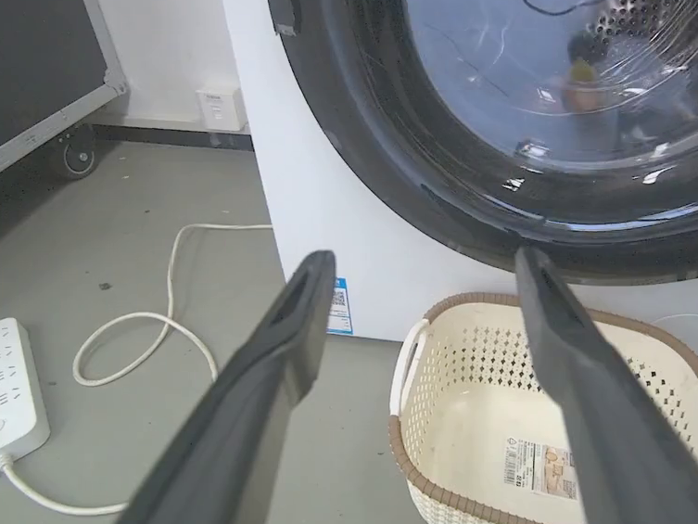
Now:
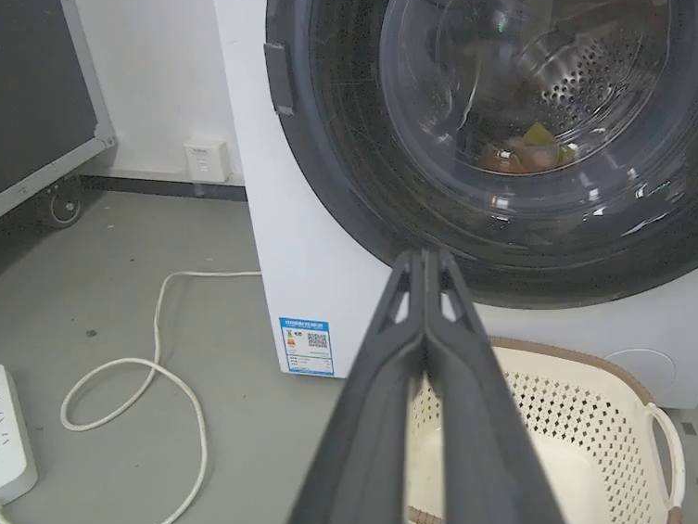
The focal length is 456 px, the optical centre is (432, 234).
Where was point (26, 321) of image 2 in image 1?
[41, 273]
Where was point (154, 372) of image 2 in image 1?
[167, 327]
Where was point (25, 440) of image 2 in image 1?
[36, 395]
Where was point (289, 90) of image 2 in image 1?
[290, 4]
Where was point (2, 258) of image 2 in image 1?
[18, 209]
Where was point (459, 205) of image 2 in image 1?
[491, 146]
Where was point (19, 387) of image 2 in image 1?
[32, 340]
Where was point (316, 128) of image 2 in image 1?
[324, 52]
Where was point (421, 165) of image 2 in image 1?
[448, 99]
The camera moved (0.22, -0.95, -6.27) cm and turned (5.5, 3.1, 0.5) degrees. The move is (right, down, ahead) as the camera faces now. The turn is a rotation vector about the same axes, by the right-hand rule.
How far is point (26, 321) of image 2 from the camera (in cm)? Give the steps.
Match in image 1: (41, 273)
Lens distortion: too large to triangulate
Estimated depth ≈ 79.1 cm
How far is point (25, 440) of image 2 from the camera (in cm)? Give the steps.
Match in image 1: (36, 395)
Lens distortion: too large to triangulate
Estimated depth ≈ 58.0 cm
